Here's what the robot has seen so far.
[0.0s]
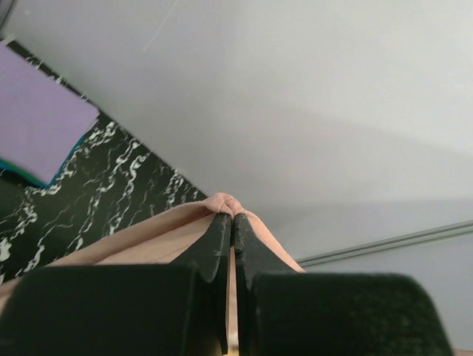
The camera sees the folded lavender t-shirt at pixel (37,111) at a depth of 57.8 centimetres.
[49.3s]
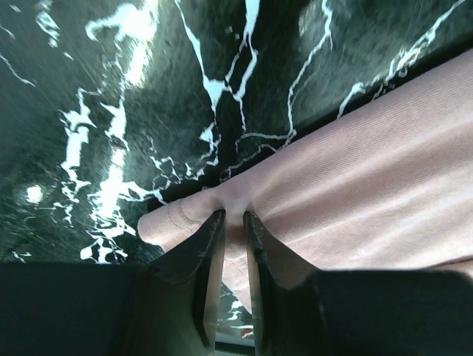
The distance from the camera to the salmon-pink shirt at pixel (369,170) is 12.3 centimetres.
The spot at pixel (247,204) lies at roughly 13.6 centimetres from the camera.
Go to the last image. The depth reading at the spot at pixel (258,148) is 12.3 centimetres.
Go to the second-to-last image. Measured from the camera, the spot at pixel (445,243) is 91.6 centimetres away.
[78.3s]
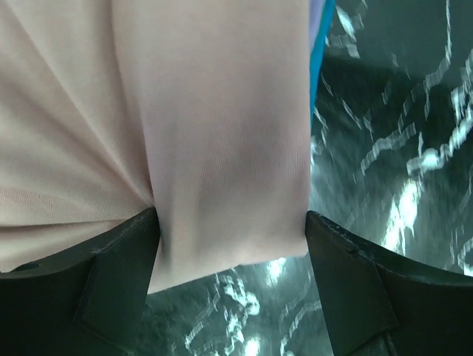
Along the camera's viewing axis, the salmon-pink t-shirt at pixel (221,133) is 13.4 centimetres out.
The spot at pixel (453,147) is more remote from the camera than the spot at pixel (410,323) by 12.2 centimetres.
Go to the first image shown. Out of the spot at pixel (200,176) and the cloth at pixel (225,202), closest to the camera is the cloth at pixel (225,202).
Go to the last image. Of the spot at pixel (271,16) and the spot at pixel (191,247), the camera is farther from the spot at pixel (191,247).
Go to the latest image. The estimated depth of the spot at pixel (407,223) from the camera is 19.8 centimetres.
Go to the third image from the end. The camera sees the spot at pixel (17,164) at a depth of 52.4 centimetres.
